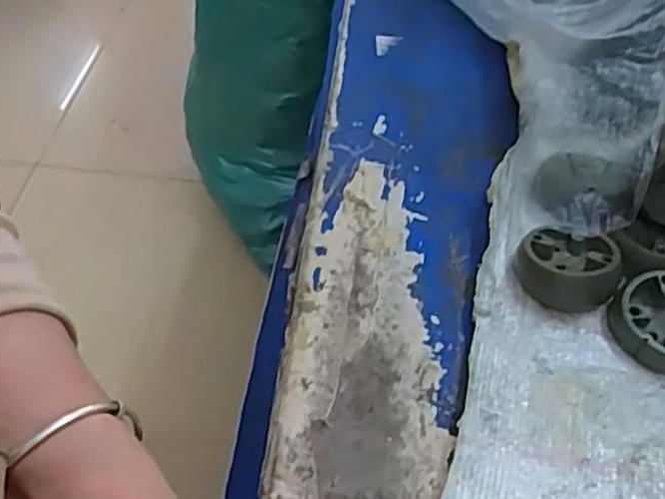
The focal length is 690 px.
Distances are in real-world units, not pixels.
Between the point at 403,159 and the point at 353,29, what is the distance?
17.0 centimetres

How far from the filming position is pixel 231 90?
3.702ft

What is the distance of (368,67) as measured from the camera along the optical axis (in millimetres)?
524

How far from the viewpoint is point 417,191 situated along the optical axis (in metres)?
0.417

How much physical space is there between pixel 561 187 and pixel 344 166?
130 millimetres

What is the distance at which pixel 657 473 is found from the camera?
0.297m

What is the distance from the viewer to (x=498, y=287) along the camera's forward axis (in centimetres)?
36.3

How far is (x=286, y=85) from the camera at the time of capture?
3.469 feet

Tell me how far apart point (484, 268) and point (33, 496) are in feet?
0.780

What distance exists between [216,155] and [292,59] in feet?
0.831

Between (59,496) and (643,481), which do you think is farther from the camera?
(643,481)

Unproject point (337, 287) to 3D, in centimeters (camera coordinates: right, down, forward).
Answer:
(0.3, 2.0, 36.5)

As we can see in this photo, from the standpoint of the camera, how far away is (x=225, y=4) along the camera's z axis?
1.066m

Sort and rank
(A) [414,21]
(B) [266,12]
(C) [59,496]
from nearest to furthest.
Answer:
(C) [59,496] < (A) [414,21] < (B) [266,12]

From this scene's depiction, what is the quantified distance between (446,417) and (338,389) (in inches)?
2.02

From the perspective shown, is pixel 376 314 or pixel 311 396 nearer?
pixel 311 396

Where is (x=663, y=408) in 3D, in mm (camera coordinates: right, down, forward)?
(156, 75, 322)

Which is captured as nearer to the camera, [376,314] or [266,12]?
[376,314]

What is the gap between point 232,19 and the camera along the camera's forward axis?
106.9 cm

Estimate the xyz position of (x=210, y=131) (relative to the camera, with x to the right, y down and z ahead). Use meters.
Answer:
(-0.207, -0.202, 1.183)

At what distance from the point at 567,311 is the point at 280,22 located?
767 millimetres

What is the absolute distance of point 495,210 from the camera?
0.388 m

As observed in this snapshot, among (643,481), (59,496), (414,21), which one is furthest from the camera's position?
(414,21)
